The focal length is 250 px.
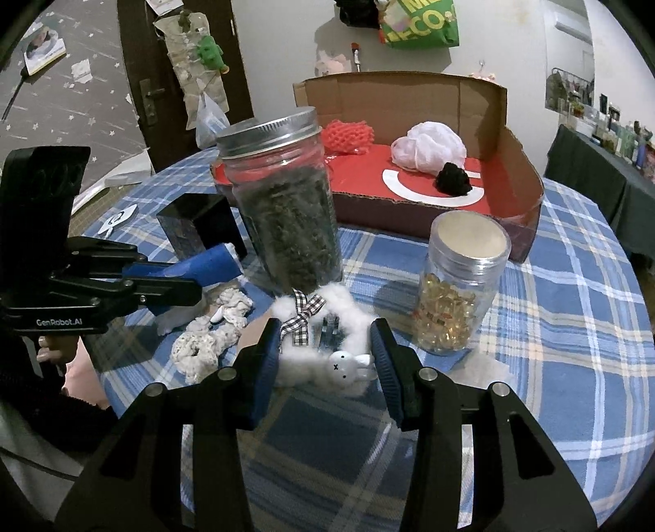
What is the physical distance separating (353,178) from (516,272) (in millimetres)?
225

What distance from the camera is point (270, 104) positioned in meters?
1.406

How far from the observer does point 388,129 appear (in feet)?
1.288

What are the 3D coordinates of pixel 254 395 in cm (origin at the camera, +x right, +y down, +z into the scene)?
(-2.2, 4.3, 7.0)

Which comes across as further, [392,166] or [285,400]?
[392,166]

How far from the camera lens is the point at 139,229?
322 mm

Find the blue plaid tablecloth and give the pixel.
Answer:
[553,327]

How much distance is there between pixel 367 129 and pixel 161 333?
38.7cm

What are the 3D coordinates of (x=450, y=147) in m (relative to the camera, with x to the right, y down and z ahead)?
(0.158, -0.144, 0.269)

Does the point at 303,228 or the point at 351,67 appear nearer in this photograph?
the point at 303,228

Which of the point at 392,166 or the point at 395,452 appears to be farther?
the point at 392,166

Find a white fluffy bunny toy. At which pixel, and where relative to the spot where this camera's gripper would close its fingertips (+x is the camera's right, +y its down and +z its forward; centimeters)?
[328,348], offset (0.0, 0.4, -1.6)

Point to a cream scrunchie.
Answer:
(209,340)

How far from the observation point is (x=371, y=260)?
0.205 meters

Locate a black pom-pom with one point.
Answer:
(452, 180)

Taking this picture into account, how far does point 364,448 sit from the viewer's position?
103 millimetres

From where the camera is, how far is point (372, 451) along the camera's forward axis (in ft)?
0.332

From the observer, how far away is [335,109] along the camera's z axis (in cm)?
40.9

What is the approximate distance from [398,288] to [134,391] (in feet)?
0.724

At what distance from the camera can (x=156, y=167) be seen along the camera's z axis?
3.356 feet

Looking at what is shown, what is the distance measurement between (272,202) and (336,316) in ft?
0.214
